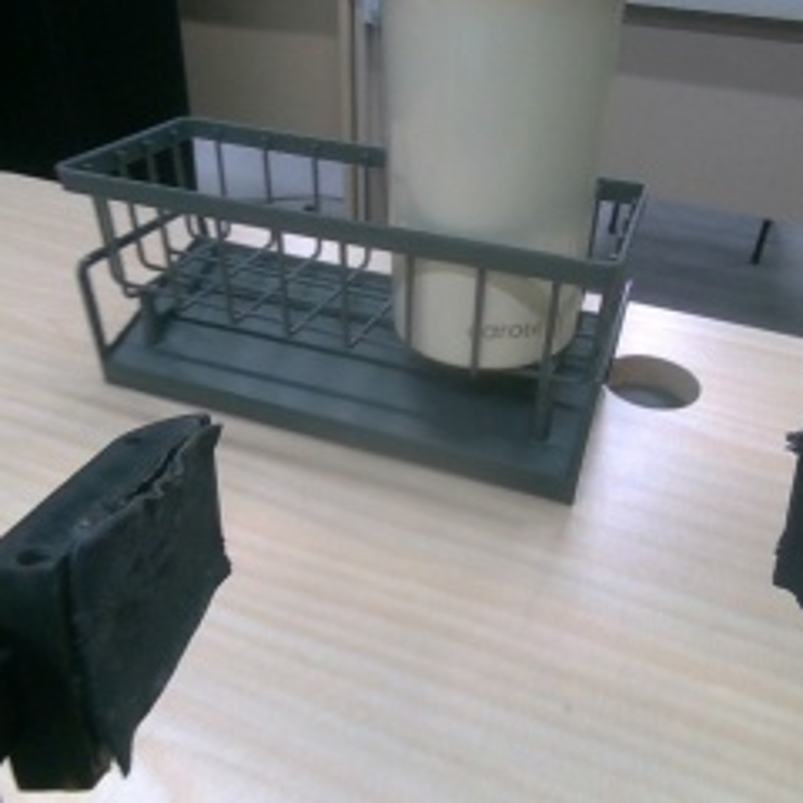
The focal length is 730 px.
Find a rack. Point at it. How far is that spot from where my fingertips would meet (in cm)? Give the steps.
Where the fingertips would meet: at (491, 444), depth ≈ 11.2 cm
Rack: at (249, 252), depth ≈ 37.9 cm
Forward = object depth - fingertip depth = 37.9 - 11.2 = 26.7 cm
Right of the fingertips ≈ -10.5 cm
Down from the fingertips ≈ -8.4 cm
Straight-line distance = sqrt(forward^2 + right^2 + down^2) = sqrt(26.7^2 + (-10.5)^2 + (-8.4)^2) = 29.9 cm
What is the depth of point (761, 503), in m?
0.301
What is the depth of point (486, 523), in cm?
28.5
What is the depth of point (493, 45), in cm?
22.0
